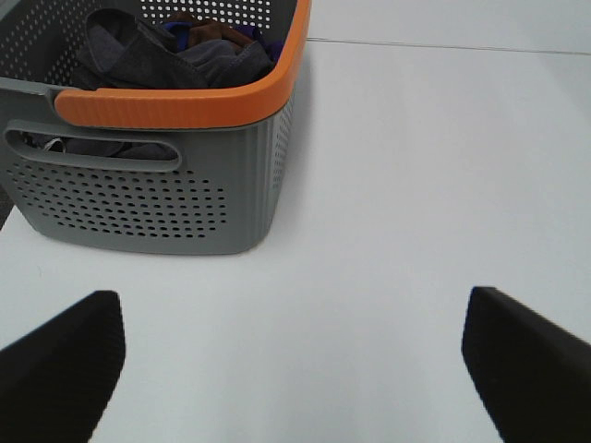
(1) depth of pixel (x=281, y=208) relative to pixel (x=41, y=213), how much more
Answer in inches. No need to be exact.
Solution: 3
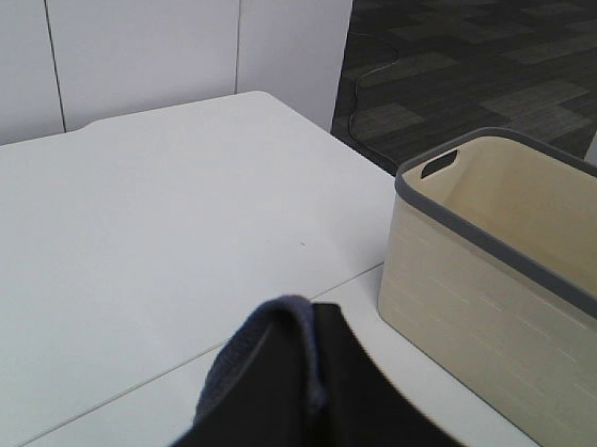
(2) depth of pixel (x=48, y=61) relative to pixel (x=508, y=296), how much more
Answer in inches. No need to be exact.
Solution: 16
